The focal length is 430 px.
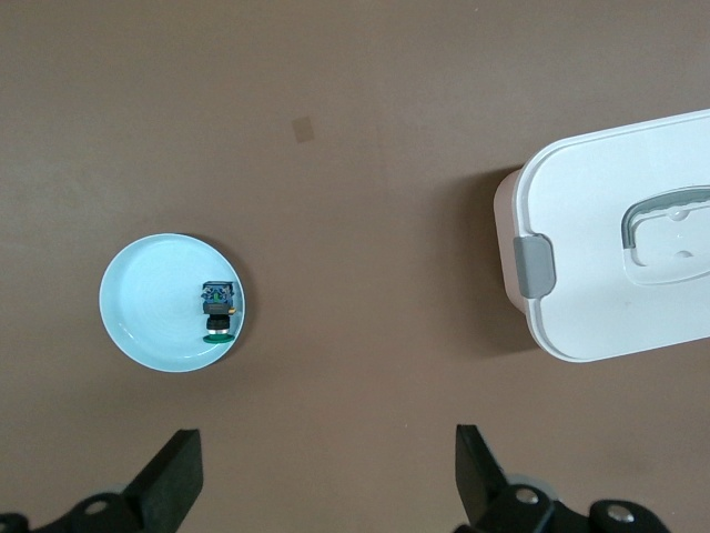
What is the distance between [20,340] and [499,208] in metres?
0.648

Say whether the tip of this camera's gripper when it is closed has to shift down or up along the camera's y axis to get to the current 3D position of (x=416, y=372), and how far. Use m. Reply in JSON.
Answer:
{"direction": "down", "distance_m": 0.080}

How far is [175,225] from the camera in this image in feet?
1.829

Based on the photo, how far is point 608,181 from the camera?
0.423 m

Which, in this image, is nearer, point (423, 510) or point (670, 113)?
point (670, 113)

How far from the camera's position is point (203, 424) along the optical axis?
1.973 ft

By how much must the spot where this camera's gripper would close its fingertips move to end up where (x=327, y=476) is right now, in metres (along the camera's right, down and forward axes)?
(-0.035, 0.237, 0.460)

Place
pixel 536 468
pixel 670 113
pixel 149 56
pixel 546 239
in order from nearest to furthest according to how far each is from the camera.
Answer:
pixel 546 239 → pixel 149 56 → pixel 670 113 → pixel 536 468

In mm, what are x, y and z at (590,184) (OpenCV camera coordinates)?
(230, -86, 423)

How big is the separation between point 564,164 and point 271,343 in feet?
1.366

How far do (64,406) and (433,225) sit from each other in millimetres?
562

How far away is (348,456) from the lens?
62.1cm

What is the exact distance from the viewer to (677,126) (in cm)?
41.7

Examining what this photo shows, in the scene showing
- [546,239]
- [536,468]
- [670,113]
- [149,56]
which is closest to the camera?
[546,239]

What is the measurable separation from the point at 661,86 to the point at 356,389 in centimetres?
57.9

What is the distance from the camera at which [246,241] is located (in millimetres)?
566

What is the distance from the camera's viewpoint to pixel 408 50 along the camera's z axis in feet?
1.774

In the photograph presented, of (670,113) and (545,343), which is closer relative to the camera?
(545,343)

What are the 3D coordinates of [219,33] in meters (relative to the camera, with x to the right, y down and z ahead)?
(-0.172, -0.292, 0.525)

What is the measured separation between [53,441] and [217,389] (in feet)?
0.789

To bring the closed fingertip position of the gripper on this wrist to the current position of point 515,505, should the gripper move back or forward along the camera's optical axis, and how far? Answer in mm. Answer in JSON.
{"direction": "back", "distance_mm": 65}

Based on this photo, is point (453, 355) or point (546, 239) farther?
point (453, 355)

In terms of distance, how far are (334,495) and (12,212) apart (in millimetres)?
579

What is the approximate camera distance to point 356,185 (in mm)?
563

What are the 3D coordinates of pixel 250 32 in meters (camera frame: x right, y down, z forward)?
(-0.134, -0.294, 0.527)

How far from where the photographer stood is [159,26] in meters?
0.520

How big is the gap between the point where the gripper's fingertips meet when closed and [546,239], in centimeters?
35.0
